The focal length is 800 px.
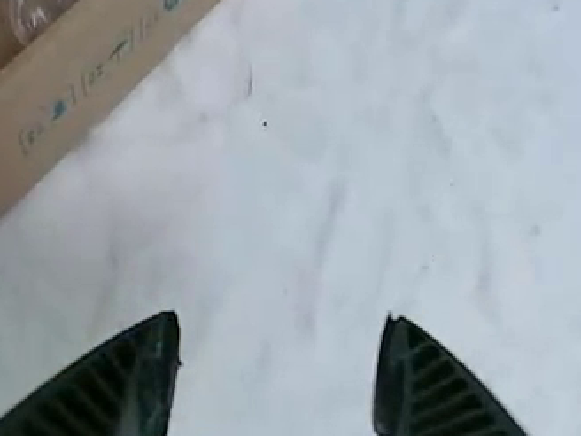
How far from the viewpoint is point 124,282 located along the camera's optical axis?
217mm

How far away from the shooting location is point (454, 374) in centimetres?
12.4

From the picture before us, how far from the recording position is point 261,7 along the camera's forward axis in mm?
255

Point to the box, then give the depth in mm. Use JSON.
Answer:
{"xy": [101, 54], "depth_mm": 200}

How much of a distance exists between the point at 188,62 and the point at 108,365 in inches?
5.58

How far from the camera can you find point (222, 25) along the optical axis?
0.250m

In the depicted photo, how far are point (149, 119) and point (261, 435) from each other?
96 millimetres

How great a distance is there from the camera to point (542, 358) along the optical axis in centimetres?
22.7

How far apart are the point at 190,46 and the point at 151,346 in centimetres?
13.9

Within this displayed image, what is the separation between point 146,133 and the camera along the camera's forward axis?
9.19 inches

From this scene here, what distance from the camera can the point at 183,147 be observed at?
23.4cm

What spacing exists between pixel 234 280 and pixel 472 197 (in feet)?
0.245

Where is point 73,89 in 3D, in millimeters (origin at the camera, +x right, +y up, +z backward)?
(-54, 32, -199)

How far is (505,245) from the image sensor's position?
23.8 cm

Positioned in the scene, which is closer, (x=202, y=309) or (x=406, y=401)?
(x=406, y=401)

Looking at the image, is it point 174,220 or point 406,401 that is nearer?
point 406,401

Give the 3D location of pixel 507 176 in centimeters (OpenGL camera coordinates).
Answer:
(6.4, 1.2, -24.6)
